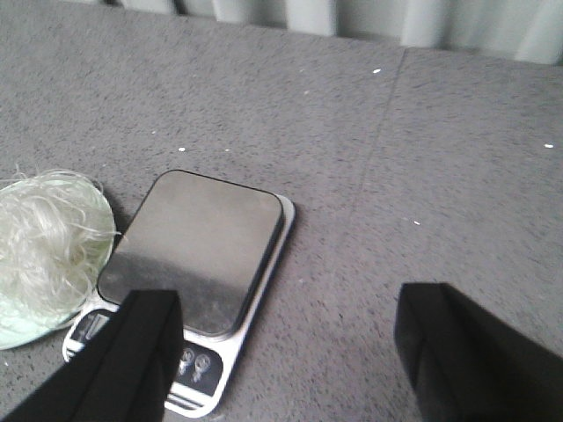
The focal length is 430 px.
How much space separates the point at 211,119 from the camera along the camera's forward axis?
1.682 ft

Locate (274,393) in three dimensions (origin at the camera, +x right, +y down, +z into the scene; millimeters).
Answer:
(-3, 156, 354)

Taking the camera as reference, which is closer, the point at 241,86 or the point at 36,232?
the point at 36,232

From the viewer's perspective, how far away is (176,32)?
0.597m

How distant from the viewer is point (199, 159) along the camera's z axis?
1.587 feet

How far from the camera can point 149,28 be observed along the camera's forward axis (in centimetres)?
60.7

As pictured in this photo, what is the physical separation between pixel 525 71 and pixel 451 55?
82 mm

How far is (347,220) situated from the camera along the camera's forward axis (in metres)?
0.426

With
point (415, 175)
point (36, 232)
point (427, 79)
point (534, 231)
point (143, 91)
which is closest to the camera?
point (36, 232)

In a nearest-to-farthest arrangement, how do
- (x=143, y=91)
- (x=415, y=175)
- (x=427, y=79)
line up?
(x=415, y=175), (x=427, y=79), (x=143, y=91)

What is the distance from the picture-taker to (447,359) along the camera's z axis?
3.21 inches

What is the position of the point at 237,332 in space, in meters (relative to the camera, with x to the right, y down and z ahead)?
(-0.035, 0.109, 0.360)

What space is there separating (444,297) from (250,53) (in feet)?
1.693

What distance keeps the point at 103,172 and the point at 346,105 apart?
0.285m

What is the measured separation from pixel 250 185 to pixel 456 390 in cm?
39.3

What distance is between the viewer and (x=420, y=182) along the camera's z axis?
439 mm

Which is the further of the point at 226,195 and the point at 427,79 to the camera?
the point at 427,79

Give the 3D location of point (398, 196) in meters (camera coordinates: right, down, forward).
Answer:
(0.119, -0.004, 0.434)

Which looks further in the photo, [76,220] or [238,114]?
[238,114]

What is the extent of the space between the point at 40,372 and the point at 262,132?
12.52 inches

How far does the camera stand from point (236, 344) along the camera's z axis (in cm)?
35.6

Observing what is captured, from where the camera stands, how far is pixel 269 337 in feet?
1.236
